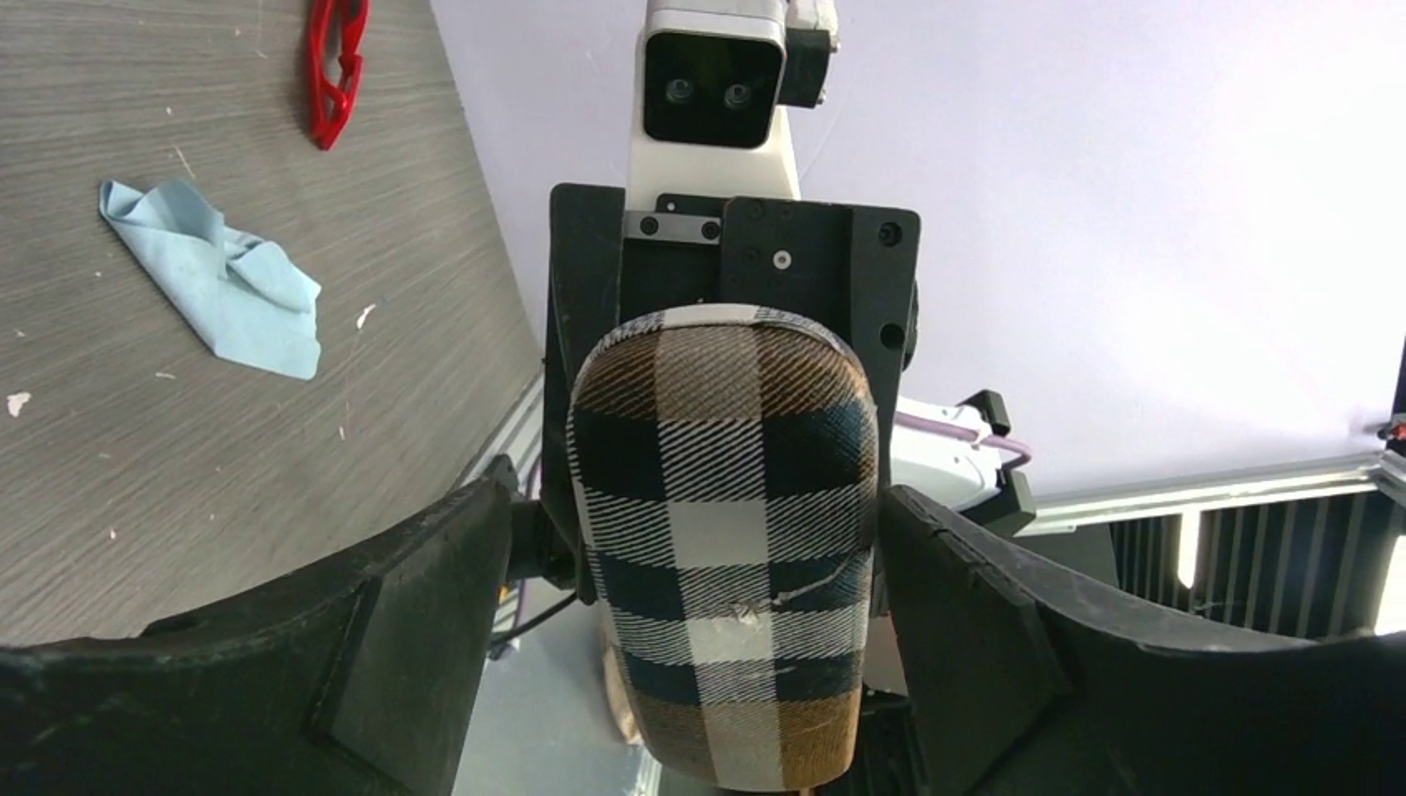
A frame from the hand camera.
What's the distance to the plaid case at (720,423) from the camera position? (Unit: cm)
12.5

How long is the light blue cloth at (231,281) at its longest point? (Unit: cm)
13.2

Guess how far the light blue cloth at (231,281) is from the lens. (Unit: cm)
37.1

